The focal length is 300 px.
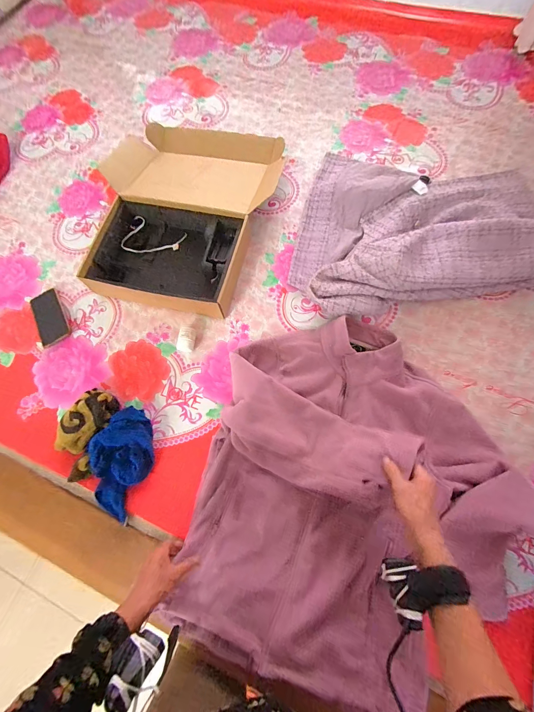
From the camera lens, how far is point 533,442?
0.602 meters

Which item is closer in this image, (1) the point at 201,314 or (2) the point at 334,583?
(2) the point at 334,583

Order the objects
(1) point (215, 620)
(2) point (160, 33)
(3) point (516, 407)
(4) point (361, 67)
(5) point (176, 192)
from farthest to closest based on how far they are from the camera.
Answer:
(2) point (160, 33), (4) point (361, 67), (5) point (176, 192), (3) point (516, 407), (1) point (215, 620)

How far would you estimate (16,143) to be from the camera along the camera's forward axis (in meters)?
0.927

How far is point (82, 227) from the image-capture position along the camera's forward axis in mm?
844

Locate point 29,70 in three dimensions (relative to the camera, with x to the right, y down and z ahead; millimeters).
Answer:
(-810, -973, 1036)

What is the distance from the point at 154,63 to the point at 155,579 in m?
1.436

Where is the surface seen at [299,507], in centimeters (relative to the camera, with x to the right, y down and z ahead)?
(6.2, 29.3, 58.7)

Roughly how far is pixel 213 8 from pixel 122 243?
3.338 feet

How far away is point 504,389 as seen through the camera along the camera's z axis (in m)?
0.639

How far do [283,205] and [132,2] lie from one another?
1.079 m

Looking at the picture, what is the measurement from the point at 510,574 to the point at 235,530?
0.499m

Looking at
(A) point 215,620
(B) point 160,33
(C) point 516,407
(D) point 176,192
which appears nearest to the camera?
(A) point 215,620

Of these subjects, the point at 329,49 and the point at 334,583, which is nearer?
the point at 334,583

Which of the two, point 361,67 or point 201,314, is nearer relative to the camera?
point 201,314

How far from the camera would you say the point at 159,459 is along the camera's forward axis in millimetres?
661

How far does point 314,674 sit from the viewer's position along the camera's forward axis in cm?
47.7

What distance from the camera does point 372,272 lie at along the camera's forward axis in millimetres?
684

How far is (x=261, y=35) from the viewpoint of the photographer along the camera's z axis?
1.038m

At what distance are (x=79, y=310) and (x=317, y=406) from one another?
0.629 meters

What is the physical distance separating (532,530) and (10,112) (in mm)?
1753

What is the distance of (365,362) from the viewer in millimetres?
653

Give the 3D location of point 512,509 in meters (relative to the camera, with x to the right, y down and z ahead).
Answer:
(0.436, 0.273, 0.541)
